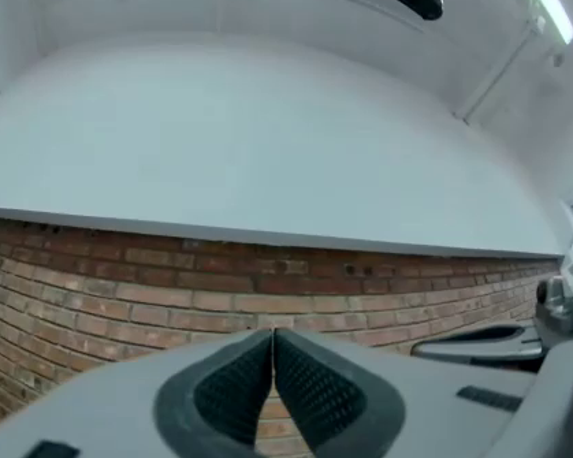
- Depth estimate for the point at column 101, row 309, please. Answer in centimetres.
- The camera is 43.7 cm from the point at column 101, row 309.
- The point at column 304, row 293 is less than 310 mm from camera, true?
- No.
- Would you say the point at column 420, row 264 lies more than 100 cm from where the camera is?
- No.
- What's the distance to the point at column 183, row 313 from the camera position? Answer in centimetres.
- It's roughly 50.1 cm from the lens.
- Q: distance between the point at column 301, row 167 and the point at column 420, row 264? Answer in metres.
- Straight line: 0.623 m.
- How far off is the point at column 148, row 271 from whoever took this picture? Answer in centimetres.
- Depth: 52.5 cm.
